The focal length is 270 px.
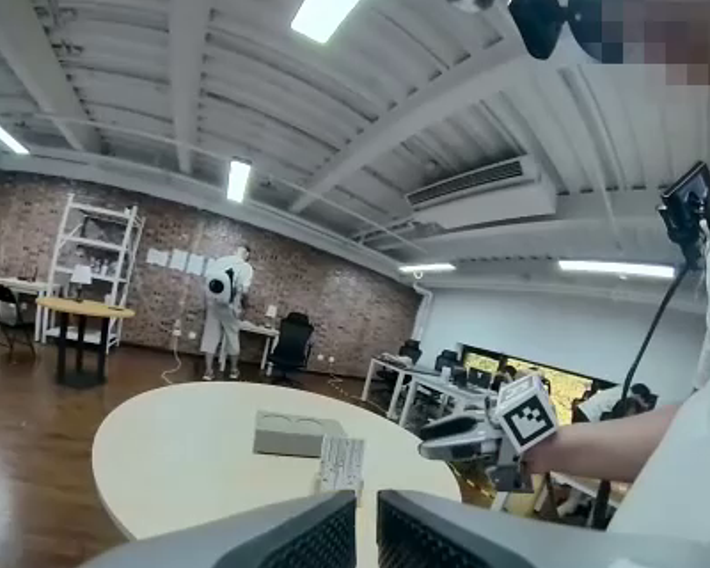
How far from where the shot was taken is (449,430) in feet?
1.25

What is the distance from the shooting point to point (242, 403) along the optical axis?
0.81 metres

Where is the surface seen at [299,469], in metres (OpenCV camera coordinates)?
(-0.128, 0.407, 0.494)

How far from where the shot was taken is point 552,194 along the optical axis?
2.23 m

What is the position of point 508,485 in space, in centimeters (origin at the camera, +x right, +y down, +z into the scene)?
(23.8, 29.1, 29.5)

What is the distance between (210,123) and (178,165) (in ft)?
4.50

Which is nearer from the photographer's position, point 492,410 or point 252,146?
point 492,410

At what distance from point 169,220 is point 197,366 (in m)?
2.21

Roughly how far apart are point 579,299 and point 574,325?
0.41m

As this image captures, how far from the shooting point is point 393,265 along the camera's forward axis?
5047 millimetres

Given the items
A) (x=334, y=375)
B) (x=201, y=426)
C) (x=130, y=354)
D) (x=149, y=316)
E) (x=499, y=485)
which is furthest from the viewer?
(x=334, y=375)

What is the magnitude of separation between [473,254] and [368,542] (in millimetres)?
4773

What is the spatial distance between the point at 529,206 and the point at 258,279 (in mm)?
3728

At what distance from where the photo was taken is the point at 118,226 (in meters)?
3.22

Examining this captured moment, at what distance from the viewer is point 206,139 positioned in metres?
3.00

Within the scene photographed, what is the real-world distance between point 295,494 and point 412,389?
8.776 feet

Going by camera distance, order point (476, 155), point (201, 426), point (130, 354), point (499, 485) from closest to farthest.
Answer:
1. point (499, 485)
2. point (201, 426)
3. point (476, 155)
4. point (130, 354)

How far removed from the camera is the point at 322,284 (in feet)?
15.42

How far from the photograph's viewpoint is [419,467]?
2.112 feet

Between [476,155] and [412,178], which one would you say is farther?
[412,178]

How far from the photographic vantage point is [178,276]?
11.971ft

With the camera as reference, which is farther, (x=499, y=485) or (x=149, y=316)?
(x=149, y=316)

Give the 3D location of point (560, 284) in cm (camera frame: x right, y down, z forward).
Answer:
(295.5, -12.3, 339.3)
